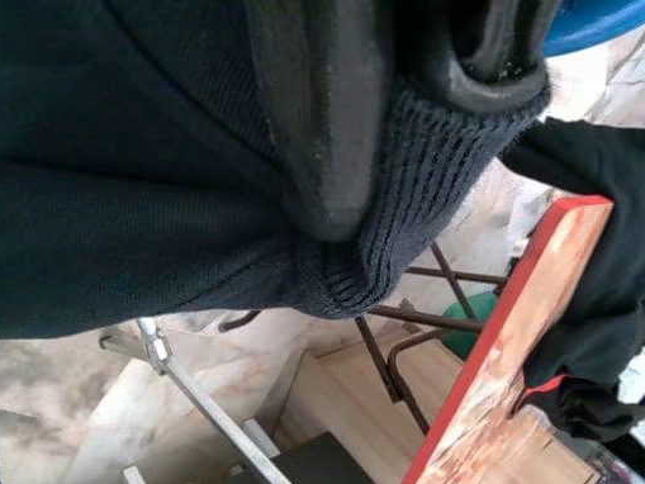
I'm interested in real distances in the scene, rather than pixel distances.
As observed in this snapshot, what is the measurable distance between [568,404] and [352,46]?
0.885 meters

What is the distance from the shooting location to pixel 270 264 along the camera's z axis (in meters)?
0.101

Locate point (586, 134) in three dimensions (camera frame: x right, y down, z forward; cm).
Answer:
(37.2, -15.1, 70.3)

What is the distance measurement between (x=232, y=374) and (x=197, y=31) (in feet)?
4.497

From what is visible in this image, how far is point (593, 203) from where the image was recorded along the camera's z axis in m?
0.624

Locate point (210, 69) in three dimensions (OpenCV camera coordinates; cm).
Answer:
(-1.9, -3.0, 9.0)

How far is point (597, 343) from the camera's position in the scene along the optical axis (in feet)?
2.391

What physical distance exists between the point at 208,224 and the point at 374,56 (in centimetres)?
4.6

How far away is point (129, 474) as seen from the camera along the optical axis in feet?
4.187

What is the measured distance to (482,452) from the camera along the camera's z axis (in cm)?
87.0

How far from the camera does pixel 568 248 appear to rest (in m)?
0.632

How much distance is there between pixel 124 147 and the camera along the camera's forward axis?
4.08 inches

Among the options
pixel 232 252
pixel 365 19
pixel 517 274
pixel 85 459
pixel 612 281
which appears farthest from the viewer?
pixel 85 459

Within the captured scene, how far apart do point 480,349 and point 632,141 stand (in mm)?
379

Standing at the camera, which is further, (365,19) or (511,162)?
(511,162)

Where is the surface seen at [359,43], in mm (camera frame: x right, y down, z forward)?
(5, -29, 74)

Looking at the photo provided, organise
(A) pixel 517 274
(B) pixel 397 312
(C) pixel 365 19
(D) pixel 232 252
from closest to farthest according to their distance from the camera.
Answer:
(C) pixel 365 19 → (D) pixel 232 252 → (A) pixel 517 274 → (B) pixel 397 312

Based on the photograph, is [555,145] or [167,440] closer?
[555,145]

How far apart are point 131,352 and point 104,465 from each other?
0.435 metres

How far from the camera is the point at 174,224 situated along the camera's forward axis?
0.334 feet

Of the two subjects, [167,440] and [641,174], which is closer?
[641,174]

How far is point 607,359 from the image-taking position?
0.737 metres

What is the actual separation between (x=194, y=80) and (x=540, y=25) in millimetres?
58
